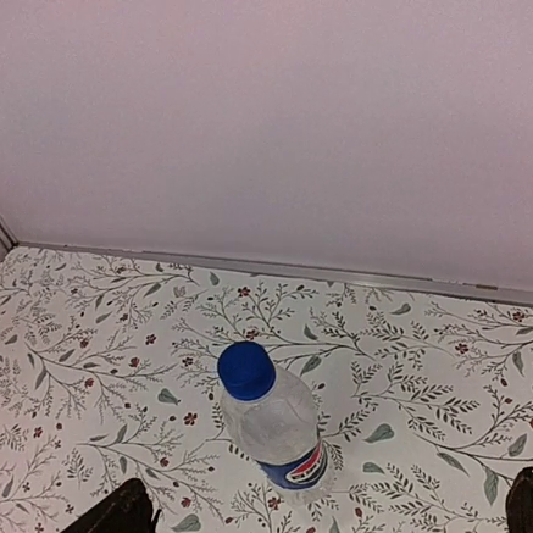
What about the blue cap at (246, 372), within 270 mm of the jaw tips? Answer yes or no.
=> yes
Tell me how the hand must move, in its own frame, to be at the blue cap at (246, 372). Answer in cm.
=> 4.2 cm to the left / 4.4 cm down / 11.5 cm forward
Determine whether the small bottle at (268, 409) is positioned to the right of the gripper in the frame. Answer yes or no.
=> no
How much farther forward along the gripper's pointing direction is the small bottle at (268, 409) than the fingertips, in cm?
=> 12.1 cm
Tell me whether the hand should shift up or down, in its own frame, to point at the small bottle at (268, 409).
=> down
